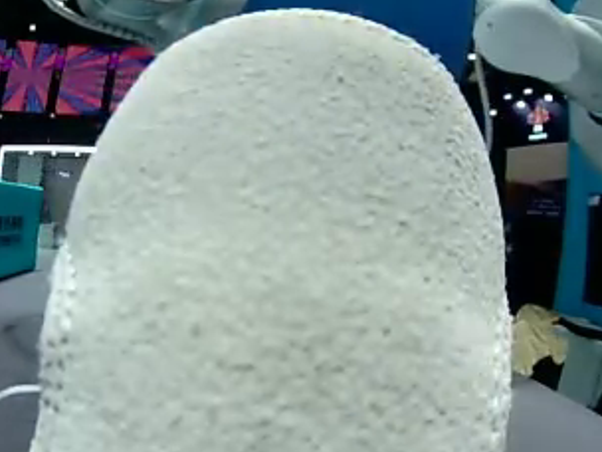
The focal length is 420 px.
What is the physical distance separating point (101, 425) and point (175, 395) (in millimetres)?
11

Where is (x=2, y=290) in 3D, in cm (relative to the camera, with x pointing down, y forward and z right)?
(6.1, 42.3, -36.7)

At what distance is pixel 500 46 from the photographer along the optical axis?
0.45m

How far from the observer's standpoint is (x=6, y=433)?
0.452 feet

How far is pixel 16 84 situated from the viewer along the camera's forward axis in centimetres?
435.1

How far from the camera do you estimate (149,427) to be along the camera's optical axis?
45 millimetres

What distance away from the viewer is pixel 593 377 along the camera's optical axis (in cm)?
90.9

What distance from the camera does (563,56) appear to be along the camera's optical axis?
17.02 inches

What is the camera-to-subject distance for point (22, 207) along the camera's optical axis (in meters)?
0.54

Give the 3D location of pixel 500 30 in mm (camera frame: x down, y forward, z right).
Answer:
(-249, 431, 242)

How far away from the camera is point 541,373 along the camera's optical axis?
193.8 centimetres

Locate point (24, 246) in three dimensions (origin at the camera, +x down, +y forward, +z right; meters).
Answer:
(0.012, 0.559, -0.429)

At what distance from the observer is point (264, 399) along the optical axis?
0.05m

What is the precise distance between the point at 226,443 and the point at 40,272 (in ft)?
2.23

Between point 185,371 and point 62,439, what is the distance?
20mm
